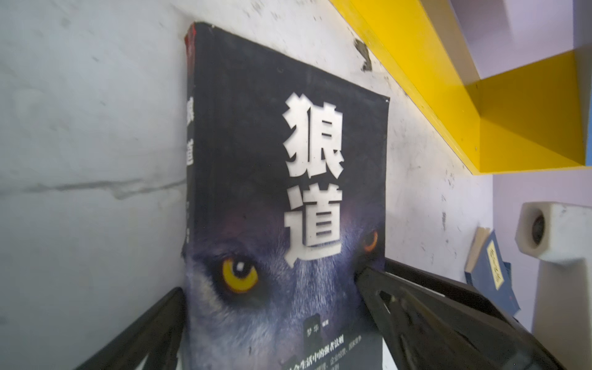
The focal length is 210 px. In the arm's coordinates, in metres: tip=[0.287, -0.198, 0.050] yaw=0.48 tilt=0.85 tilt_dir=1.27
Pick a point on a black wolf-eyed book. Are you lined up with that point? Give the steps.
Black wolf-eyed book: pixel (286, 130)
Going straight down, the gripper lands at: (276, 291)
Offset right in the picture ≈ 0.004 m
Offset up in the picture ≈ 0.078 m
Picture right, in the arm's axes = (cos(yaw), sin(yaw)) = (cos(0.48), sin(0.48)) = (0.887, 0.462)
Picture up, in the arm's axes = (-sin(yaw), cos(yaw)) = (-0.462, 0.887)
Move = offset right * picture right + offset up * picture up = 0.004 * (0.887, 0.462) + 0.078 * (-0.462, 0.887) = (-0.032, 0.071) m
Goal = tip + move = (0.287, -0.198) + (-0.032, 0.071) = (0.255, -0.127) m
Length of the move = sqrt((-0.032)^2 + 0.071^2) = 0.078 m
Lined up (within 0.02 m)? 0.078 >= 0.02, so no
